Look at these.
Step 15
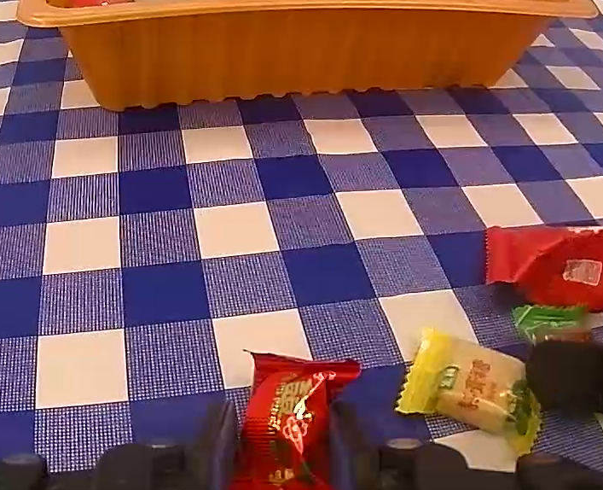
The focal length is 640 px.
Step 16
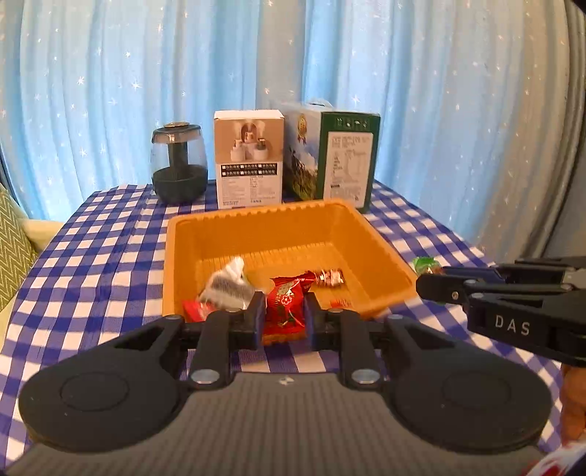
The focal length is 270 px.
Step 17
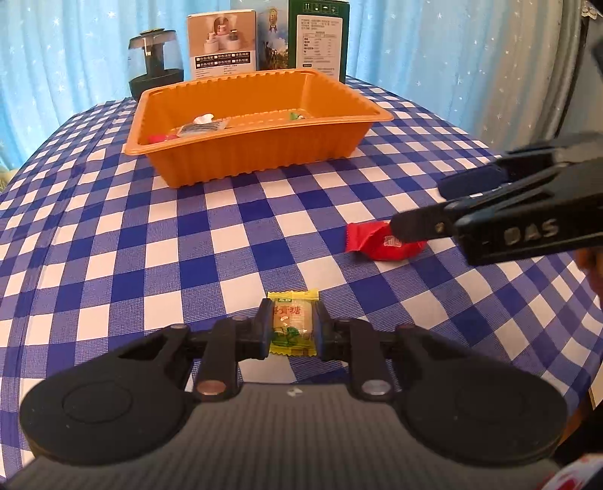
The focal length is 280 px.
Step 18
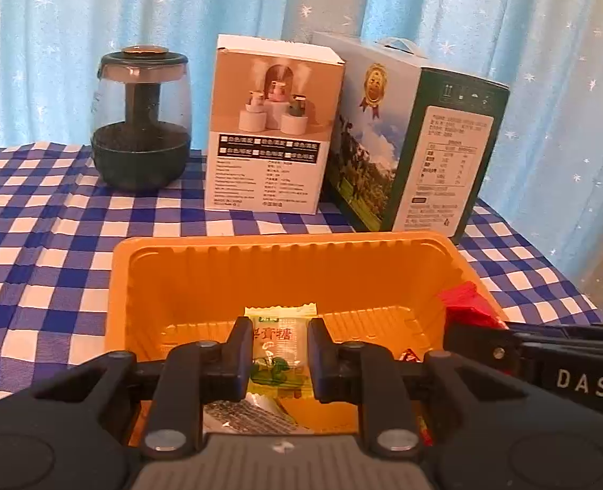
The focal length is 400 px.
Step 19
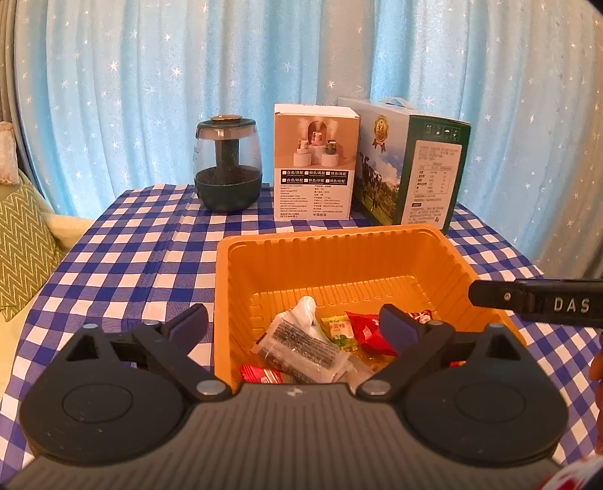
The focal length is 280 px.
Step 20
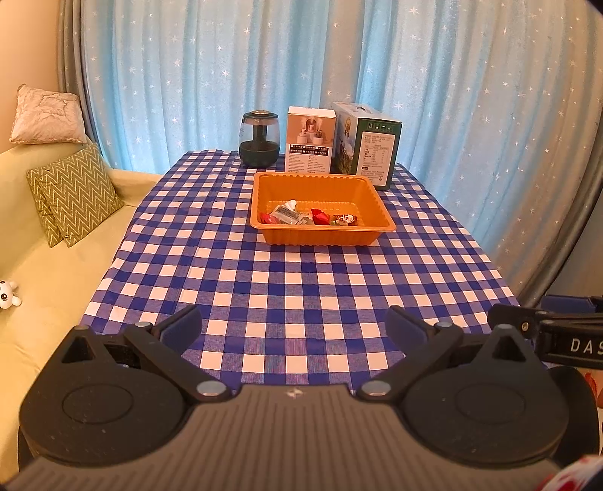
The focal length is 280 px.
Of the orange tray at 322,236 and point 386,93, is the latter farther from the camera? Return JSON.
{"result": true}
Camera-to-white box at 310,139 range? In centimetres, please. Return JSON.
{"result_cm": 76.0}
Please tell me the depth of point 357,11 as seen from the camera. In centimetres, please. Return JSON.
{"result_cm": 67.5}
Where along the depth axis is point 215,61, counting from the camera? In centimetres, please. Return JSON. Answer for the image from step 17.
{"result_cm": 46.2}
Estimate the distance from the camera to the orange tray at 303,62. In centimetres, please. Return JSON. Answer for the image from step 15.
{"result_cm": 28.6}
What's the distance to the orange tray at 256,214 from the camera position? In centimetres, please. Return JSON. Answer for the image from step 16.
{"result_cm": 38.8}
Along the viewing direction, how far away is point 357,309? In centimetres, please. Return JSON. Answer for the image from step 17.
{"result_cm": 17.6}
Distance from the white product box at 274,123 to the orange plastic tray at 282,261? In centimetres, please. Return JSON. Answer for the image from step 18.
{"result_cm": 17.9}
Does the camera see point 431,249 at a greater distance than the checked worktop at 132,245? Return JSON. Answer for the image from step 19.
{"result": false}
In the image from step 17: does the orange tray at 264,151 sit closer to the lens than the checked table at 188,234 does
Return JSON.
{"result": false}
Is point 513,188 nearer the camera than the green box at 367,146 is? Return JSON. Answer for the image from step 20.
{"result": false}
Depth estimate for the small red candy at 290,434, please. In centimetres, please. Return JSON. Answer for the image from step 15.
{"result_cm": 14.2}
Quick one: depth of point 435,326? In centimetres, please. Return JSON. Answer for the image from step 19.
{"result_cm": 8.9}
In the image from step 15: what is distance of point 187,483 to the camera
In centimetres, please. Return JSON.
{"result_cm": 9.4}
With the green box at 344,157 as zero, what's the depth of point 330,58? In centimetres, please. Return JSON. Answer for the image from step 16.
{"result_cm": 20.4}
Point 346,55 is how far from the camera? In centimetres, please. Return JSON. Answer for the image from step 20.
{"result_cm": 77.1}
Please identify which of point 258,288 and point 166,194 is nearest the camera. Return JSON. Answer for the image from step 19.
{"result": "point 258,288"}
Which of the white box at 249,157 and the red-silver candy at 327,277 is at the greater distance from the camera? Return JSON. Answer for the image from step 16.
{"result": "white box"}
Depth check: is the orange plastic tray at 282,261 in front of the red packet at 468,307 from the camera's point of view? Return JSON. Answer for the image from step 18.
{"result": false}
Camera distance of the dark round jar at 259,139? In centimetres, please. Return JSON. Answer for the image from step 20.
{"result_cm": 81.9}
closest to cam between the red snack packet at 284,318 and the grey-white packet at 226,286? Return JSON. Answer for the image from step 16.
{"result": "red snack packet"}
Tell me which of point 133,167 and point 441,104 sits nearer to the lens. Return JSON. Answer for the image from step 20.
{"result": "point 441,104"}
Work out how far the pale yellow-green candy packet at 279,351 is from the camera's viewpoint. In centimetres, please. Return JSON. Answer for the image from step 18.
{"result_cm": 14.8}
